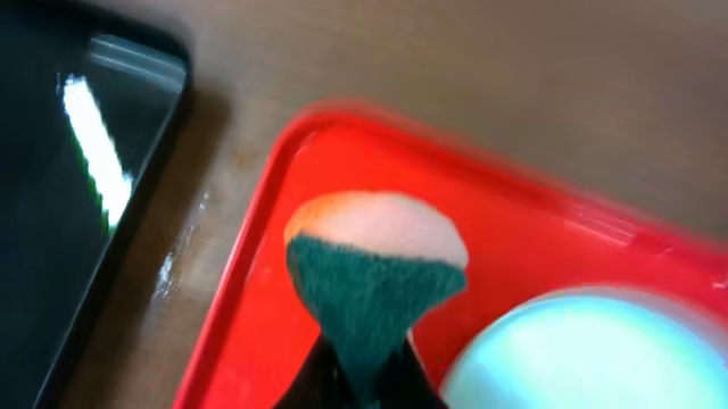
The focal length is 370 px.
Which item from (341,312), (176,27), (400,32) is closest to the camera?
(341,312)

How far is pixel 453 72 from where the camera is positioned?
295 millimetres

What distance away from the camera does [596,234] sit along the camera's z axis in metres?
0.289

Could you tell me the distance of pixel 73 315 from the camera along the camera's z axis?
0.659 ft

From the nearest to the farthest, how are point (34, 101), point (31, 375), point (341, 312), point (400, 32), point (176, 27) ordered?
point (341, 312)
point (31, 375)
point (34, 101)
point (176, 27)
point (400, 32)

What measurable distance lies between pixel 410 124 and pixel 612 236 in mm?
185

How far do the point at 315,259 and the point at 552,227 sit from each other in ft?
0.839

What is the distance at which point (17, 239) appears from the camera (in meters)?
0.203

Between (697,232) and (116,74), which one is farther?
(697,232)

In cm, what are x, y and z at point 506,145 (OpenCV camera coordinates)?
(11.2, -4.7, 29.2)

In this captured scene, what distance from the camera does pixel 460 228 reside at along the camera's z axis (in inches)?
10.43

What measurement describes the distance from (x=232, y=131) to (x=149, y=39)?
6.9cm

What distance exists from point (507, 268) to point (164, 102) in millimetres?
260

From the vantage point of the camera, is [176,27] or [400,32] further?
[400,32]

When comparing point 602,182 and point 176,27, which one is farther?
point 602,182

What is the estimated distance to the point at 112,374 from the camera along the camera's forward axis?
201 mm

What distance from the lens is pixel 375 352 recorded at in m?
0.072

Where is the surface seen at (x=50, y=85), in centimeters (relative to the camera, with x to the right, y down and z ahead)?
(-19.2, -7.4, 22.4)

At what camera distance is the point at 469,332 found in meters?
0.250

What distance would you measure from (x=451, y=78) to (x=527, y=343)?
0.202 metres

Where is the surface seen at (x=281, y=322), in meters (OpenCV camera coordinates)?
(-0.051, 0.071, 0.225)

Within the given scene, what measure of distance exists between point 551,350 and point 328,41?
266 mm

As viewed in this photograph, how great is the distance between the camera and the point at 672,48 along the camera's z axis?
360 mm
